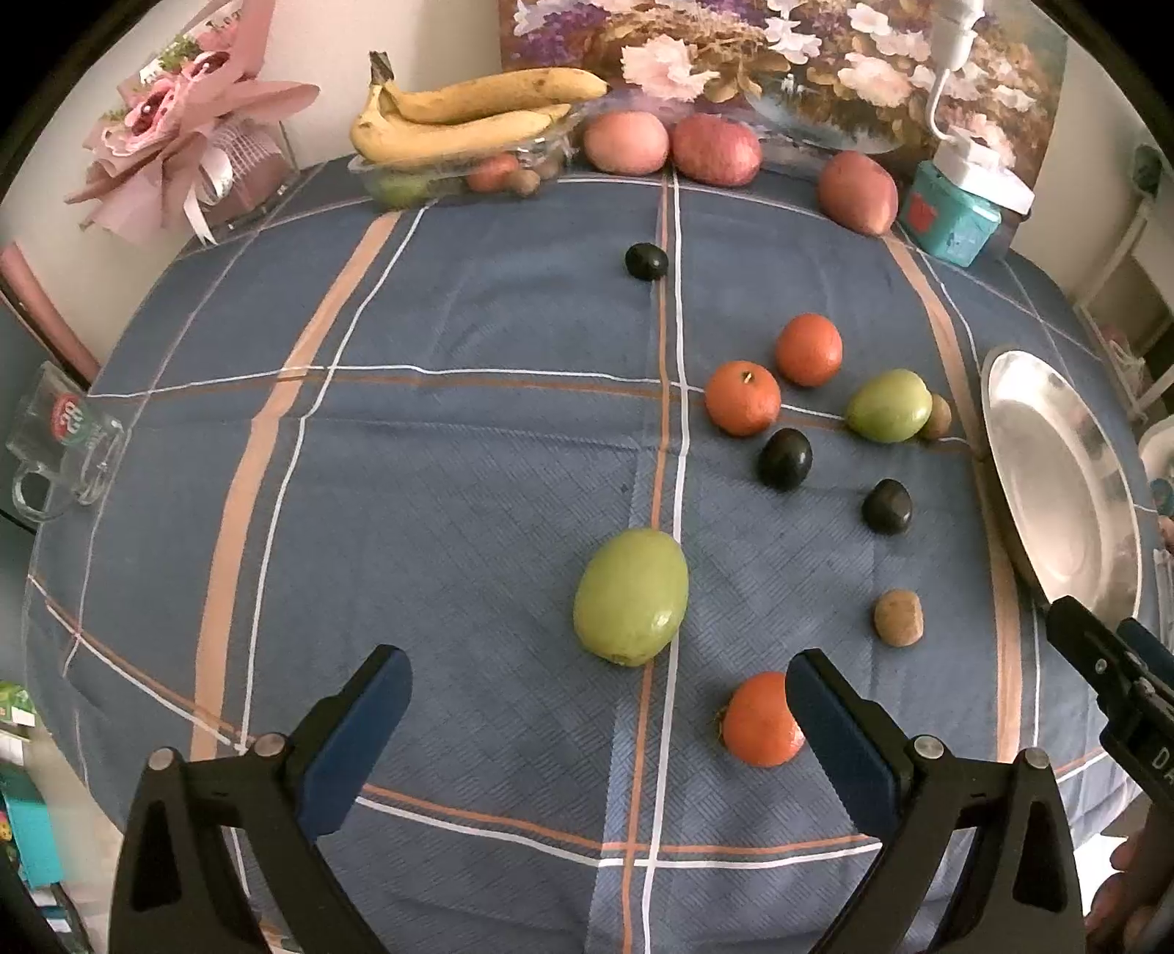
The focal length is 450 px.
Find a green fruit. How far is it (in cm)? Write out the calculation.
Position in the image: (633, 588)
Edge pixels: (606, 659), (659, 531)
Size in the image = sqrt((659 - 606)**2 + (659 - 531)**2) = 139 px
Real size ~ 4.9 cm
Depth = focal length * real size / size in the image = 450 * 4.9 / 139 = 15.9 cm
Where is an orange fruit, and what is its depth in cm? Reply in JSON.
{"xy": [743, 398], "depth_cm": 18.9}
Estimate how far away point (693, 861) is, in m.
0.14
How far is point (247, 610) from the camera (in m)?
0.17
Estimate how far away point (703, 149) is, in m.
0.27
